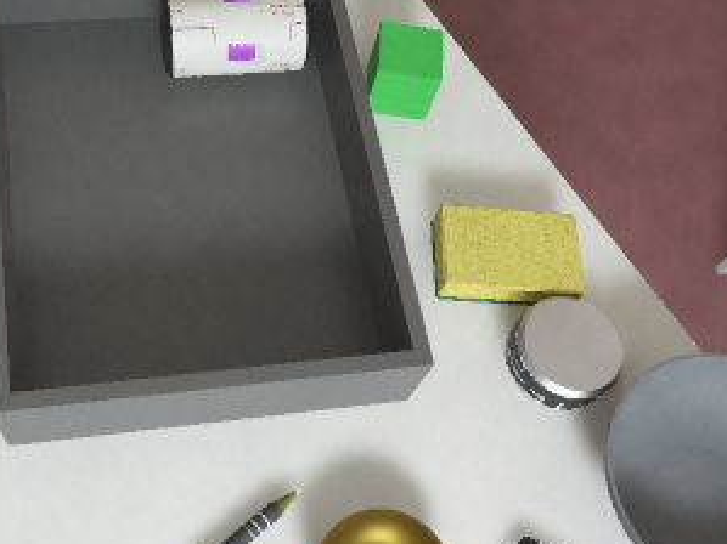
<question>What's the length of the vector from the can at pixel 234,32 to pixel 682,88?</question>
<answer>1318 mm.</answer>
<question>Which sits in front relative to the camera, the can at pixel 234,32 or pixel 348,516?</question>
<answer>Pixel 348,516.</answer>
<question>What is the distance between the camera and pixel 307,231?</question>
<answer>746 mm.</answer>
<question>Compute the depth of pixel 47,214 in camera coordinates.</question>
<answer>703 mm.</answer>
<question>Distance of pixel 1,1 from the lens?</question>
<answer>759 mm.</answer>
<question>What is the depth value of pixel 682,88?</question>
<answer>1854 mm.</answer>
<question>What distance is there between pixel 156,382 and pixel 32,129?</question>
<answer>283 mm.</answer>
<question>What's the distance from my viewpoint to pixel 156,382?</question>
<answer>583 mm.</answer>
